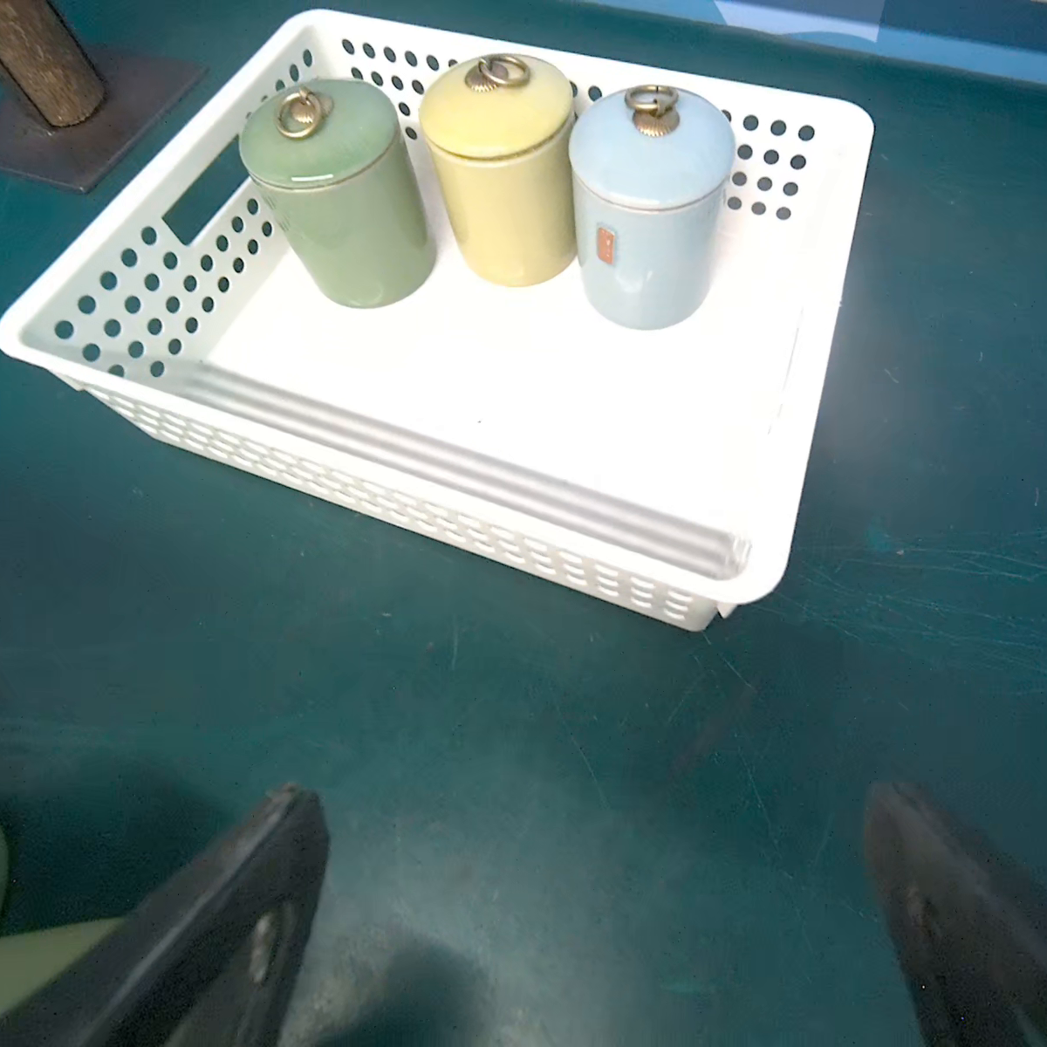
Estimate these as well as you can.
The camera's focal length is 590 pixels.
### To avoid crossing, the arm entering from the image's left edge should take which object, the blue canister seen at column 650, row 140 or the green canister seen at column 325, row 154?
The green canister

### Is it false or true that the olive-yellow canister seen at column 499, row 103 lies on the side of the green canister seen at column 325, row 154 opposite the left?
True

